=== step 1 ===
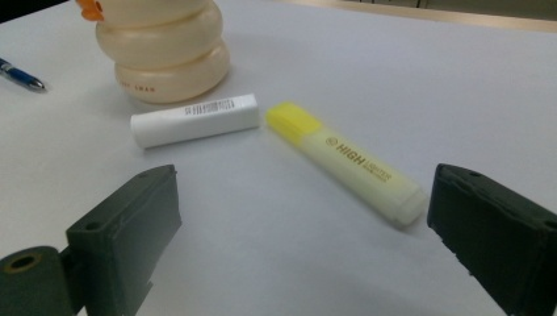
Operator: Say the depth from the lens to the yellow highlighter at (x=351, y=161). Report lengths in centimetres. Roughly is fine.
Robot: 17
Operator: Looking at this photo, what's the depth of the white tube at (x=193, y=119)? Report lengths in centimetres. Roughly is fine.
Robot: 20
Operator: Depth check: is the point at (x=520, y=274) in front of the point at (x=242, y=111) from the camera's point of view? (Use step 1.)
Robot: yes
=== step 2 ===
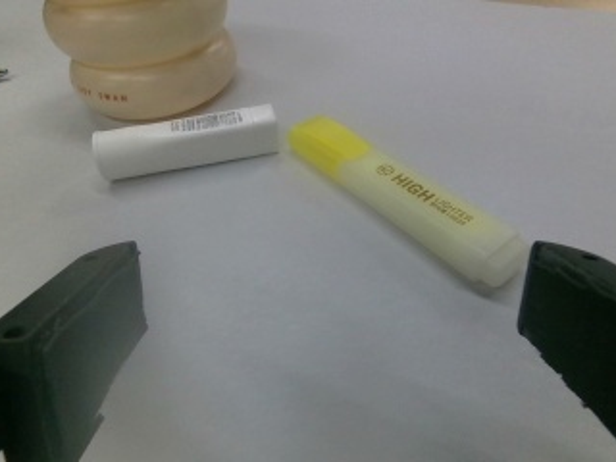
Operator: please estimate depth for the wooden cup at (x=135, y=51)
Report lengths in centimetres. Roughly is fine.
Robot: 21
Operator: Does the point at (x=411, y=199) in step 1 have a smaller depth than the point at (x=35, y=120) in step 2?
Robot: yes
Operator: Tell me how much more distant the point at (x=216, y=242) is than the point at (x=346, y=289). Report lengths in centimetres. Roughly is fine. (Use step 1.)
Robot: 2
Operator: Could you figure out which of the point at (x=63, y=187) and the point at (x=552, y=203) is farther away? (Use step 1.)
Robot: point at (x=63, y=187)
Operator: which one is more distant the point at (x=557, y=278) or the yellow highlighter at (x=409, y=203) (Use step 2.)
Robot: yellow highlighter at (x=409, y=203)
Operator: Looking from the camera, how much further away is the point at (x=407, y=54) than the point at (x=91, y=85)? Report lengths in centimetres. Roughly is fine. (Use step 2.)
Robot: 6
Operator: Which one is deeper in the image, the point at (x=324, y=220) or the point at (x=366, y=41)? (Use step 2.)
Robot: point at (x=366, y=41)
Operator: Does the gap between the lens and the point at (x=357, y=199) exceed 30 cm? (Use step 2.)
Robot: no
